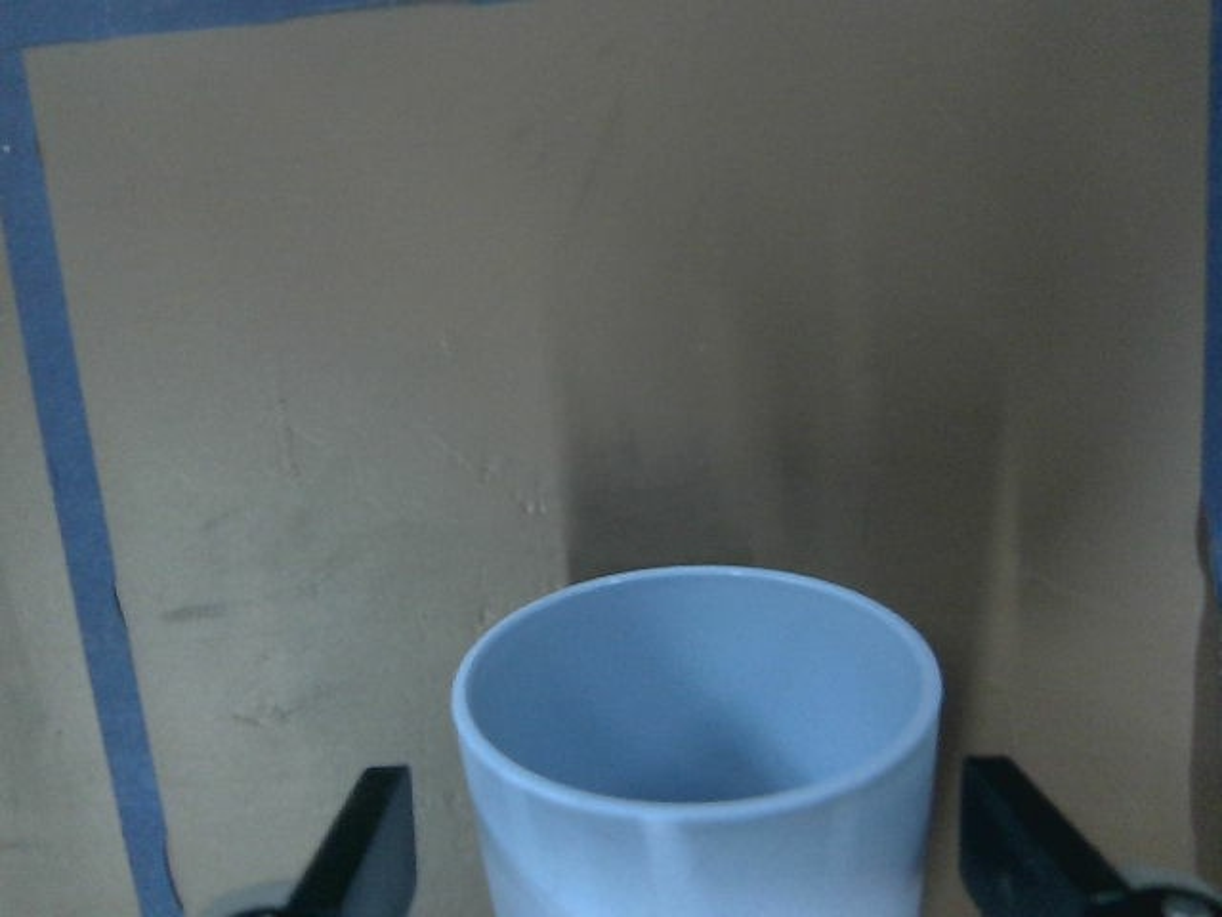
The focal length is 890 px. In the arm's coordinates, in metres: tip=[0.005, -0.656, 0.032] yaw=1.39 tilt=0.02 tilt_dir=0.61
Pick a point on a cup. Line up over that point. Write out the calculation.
Cup: pixel (694, 740)
Where the gripper would land: (672, 726)
Offset right in the image ≈ 0.004 m
Offset up in the image ≈ -0.003 m
Image right, in the arm's axes = (cos(yaw), sin(yaw)) = (cos(1.39), sin(1.39)) = (0.180, 0.984)
Image up, in the arm's axes = (-sin(yaw), cos(yaw)) = (-0.984, 0.180)
Move = offset right * image right + offset up * image up = 0.004 * (0.180, 0.984) + (-0.003) * (-0.984, 0.180) = (0.004, 0.003) m
New position = tip + move = (0.005, -0.656) + (0.004, 0.003) = (0.009, -0.653) m
Distance to move = sqrt(0.004^2 + 0.003^2) = 0.005 m
Lined up already (within 0.02 m)? 0.005 < 0.02, so yes
